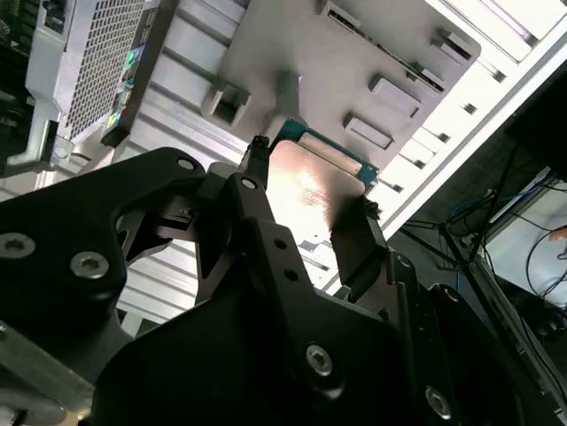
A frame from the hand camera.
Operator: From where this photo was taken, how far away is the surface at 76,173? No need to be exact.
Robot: 0.30m
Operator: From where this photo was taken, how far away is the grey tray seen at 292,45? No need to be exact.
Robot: 0.35m
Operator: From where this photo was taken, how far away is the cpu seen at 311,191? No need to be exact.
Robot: 0.15m
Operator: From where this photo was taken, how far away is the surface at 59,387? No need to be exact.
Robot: 0.06m
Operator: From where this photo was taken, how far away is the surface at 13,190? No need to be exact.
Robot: 0.25m
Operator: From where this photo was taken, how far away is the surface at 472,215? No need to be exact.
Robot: 1.38m
